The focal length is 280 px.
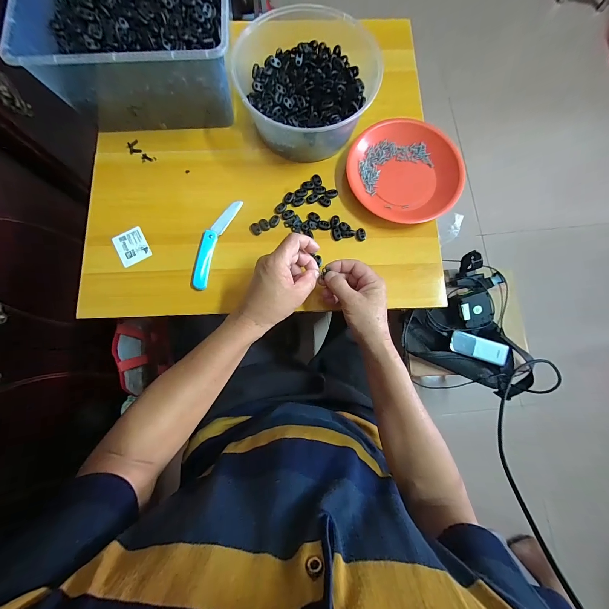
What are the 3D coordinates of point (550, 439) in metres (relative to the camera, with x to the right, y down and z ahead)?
(0.882, 0.484, 1.004)

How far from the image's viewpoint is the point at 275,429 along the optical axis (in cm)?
38.8

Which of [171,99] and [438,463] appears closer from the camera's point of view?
[438,463]

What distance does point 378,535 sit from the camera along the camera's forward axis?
0.235 meters

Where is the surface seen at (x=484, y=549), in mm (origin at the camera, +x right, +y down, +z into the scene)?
(165, 225, 257)

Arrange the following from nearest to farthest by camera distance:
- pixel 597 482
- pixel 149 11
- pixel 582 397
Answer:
1. pixel 149 11
2. pixel 597 482
3. pixel 582 397

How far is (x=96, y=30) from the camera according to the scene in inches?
16.97

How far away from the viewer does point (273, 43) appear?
0.476 metres

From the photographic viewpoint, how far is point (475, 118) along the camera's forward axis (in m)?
1.658

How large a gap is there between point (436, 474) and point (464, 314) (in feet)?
1.511

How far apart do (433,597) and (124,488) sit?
10.76 inches

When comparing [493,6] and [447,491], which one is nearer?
[447,491]

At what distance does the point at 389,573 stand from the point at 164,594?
0.492 ft

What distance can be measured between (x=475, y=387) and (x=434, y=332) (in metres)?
0.349

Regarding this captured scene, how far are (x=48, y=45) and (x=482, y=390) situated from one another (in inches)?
49.43

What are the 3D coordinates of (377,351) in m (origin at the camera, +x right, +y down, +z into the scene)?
(0.099, 0.063, 0.376)

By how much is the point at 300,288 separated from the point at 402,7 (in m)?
1.910

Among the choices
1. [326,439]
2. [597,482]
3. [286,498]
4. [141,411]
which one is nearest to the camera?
[286,498]

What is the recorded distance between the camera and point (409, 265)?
1.541ft

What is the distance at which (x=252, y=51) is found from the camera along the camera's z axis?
456 mm

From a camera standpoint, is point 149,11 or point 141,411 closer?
point 141,411

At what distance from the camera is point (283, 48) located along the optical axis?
1.578 feet

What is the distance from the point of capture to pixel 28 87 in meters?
0.485
